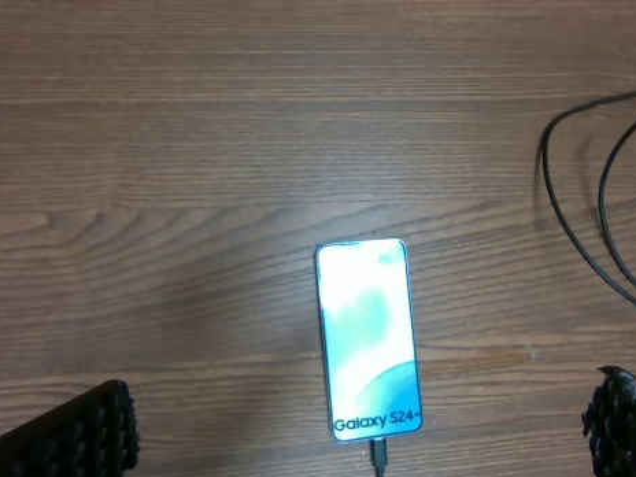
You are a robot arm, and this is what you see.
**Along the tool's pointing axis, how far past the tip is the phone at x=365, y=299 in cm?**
23.8 centimetres forward.

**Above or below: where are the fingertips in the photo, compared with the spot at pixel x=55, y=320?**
Below.

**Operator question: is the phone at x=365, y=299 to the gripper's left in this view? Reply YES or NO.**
NO

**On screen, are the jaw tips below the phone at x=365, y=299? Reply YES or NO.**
YES.

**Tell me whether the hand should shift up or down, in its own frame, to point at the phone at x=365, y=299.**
Down.

